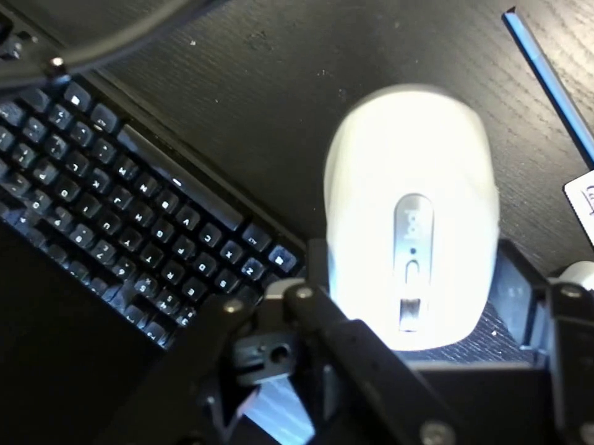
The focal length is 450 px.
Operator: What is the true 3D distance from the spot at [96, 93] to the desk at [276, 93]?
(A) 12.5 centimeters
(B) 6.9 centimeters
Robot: (A) 12.5 centimeters
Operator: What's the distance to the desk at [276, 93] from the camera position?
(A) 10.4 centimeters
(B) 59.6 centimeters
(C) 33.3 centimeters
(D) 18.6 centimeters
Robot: (C) 33.3 centimeters
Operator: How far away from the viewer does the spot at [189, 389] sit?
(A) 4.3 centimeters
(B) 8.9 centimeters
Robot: (B) 8.9 centimeters
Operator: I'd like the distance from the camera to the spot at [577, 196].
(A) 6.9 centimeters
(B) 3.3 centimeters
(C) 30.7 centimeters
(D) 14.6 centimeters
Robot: (C) 30.7 centimeters
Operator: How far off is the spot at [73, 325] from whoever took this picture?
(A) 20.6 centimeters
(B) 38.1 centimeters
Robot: (B) 38.1 centimeters
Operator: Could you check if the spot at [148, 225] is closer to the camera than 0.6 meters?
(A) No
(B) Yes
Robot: (B) Yes
